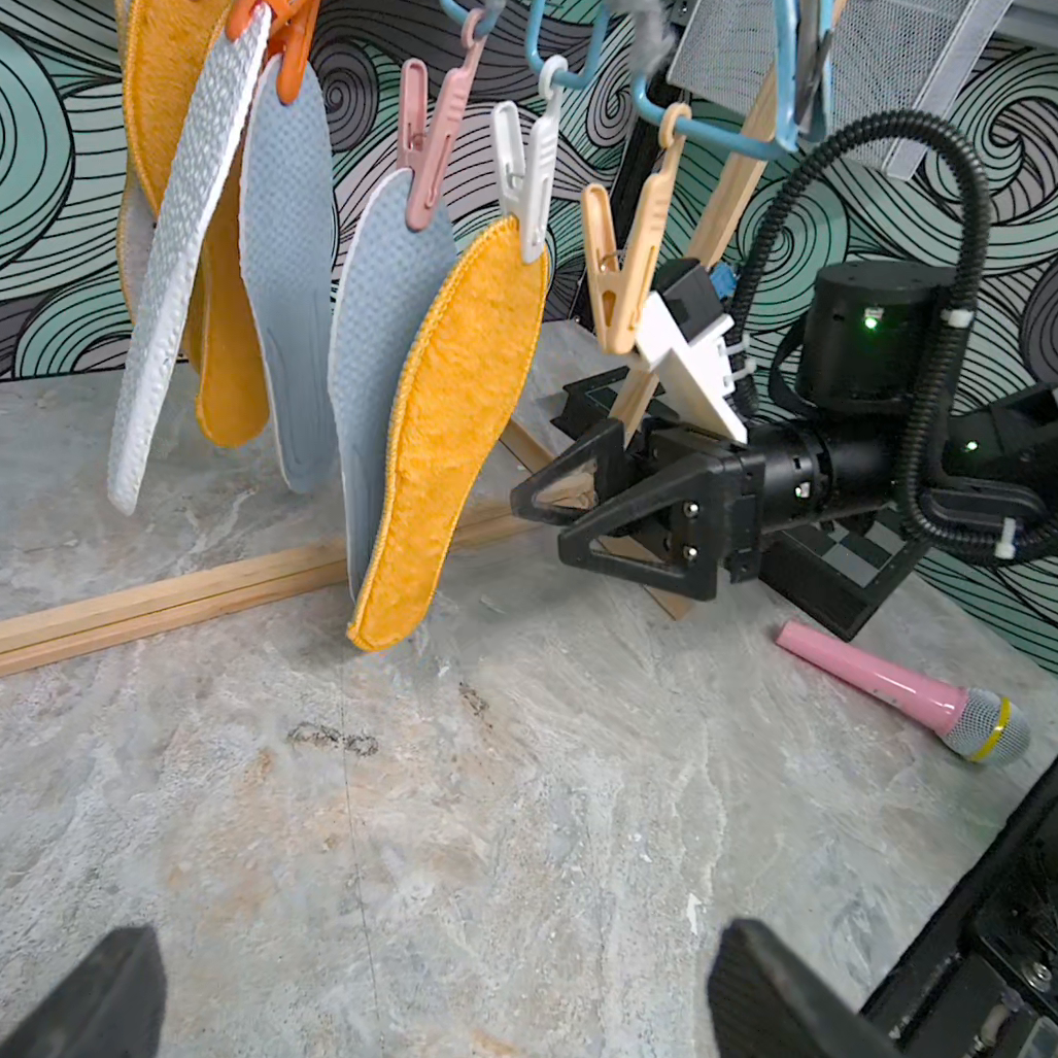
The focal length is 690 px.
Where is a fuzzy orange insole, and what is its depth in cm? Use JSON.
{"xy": [469, 360], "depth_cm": 33.2}
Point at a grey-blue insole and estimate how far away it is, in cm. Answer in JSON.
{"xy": [400, 266], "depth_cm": 33.2}
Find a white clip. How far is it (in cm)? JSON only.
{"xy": [517, 193], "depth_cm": 30.2}
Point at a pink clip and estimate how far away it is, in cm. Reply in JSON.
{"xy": [420, 163], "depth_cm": 30.8}
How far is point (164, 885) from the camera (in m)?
0.349
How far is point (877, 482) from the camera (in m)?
0.368
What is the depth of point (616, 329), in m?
0.329
